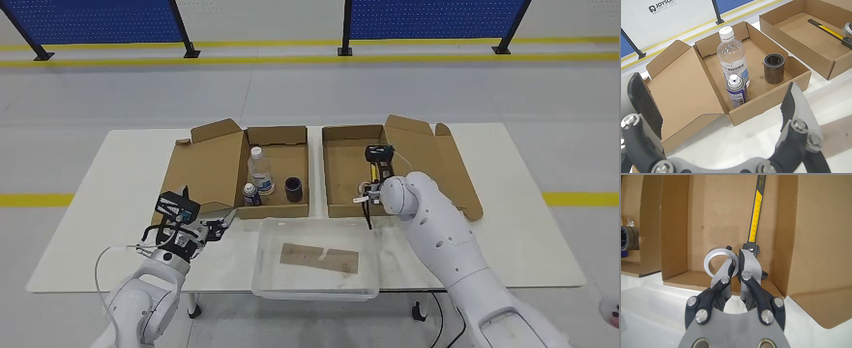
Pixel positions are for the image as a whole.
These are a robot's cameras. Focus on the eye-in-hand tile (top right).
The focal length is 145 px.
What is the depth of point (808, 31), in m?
0.50
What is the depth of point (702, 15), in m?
2.39
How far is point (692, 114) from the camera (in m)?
0.34
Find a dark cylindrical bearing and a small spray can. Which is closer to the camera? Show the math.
Dark cylindrical bearing: pixel (774, 68), depth: about 35.1 cm
Small spray can: pixel (737, 91), depth: about 30.6 cm
Compare the depths: 30.6 < 35.1
Closer to the camera: small spray can
